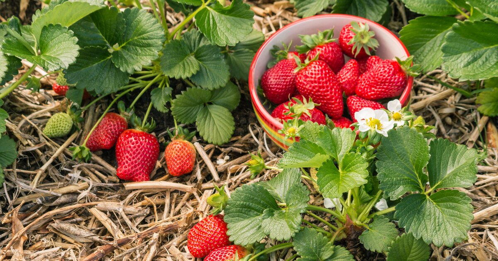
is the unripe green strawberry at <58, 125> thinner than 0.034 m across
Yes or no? yes
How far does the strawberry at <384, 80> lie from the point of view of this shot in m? 0.53 m.
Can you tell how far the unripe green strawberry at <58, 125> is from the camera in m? 0.57 m, roughly.
